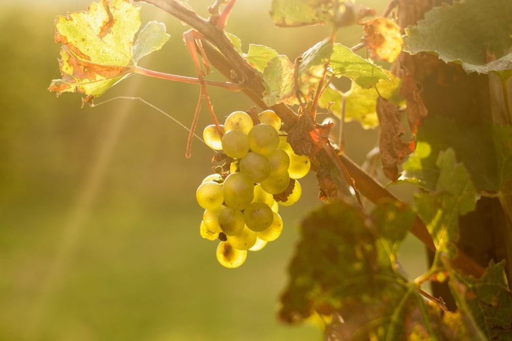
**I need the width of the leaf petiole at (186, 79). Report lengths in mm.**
2

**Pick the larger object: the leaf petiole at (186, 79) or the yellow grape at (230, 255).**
leaf petiole

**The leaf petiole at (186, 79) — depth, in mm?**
307

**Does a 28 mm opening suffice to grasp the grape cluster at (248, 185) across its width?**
no

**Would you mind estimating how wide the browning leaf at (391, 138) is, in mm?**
17

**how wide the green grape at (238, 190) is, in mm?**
13

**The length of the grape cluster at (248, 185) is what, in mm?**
70

